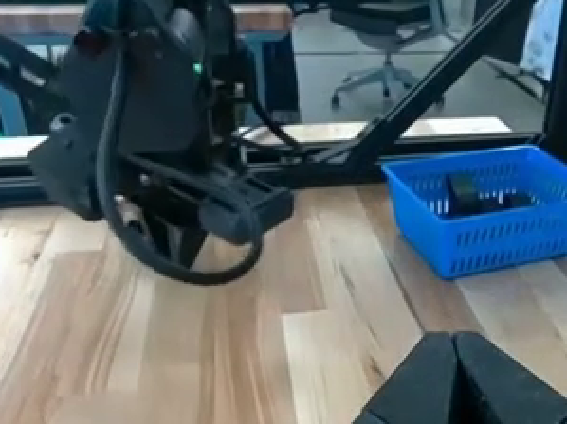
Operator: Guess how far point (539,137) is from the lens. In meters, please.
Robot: 0.618 m.
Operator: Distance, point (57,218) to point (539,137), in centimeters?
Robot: 46.9 cm.
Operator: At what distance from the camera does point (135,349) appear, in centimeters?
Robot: 40.6 cm.
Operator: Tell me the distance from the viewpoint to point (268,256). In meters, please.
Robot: 0.498 m.
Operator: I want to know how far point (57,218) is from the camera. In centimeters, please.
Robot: 57.4 cm.
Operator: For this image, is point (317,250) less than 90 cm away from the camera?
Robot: Yes.
